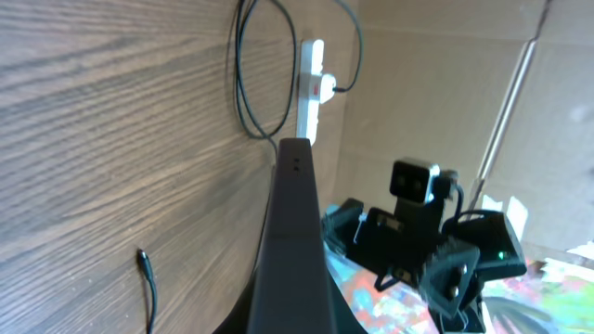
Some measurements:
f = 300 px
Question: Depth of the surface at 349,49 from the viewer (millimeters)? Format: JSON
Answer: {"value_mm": 842}

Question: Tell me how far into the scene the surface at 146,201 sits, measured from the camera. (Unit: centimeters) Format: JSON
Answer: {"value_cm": 28.5}

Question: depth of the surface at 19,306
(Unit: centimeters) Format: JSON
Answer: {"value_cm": 20.2}

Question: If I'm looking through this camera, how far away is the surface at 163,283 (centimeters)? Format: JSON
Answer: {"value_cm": 33.3}

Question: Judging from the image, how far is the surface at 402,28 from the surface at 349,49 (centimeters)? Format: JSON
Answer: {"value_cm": 15.1}

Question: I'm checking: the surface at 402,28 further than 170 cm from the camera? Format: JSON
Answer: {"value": false}

